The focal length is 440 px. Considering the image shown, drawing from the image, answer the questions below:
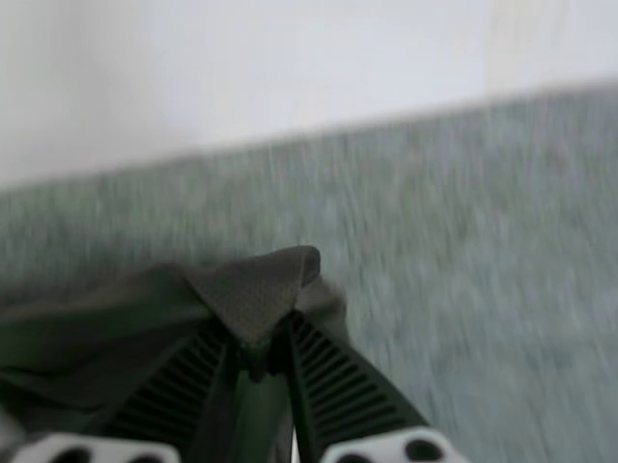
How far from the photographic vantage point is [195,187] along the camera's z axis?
26.1 centimetres

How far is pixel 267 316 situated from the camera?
116mm

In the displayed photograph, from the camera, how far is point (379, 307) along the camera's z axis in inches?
8.61

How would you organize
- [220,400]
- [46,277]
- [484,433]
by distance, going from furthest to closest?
[46,277]
[484,433]
[220,400]

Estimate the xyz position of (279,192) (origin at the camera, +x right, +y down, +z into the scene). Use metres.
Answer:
(-0.014, -0.020, 0.256)

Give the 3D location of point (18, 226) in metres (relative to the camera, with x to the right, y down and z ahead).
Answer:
(-0.171, 0.000, 0.265)

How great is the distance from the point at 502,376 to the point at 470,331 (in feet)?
0.076

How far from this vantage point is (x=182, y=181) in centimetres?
26.4

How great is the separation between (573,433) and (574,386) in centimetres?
2.0

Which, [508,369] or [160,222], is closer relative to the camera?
[508,369]

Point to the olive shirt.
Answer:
[251,290]

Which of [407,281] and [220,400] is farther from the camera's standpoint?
[407,281]

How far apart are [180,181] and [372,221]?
0.384 ft

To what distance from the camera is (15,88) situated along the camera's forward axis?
0.739ft

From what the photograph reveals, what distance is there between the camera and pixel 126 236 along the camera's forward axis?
24.9 cm

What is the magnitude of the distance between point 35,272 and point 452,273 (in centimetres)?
22.6

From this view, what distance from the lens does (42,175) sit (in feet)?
0.903

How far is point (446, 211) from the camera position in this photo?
9.47 inches
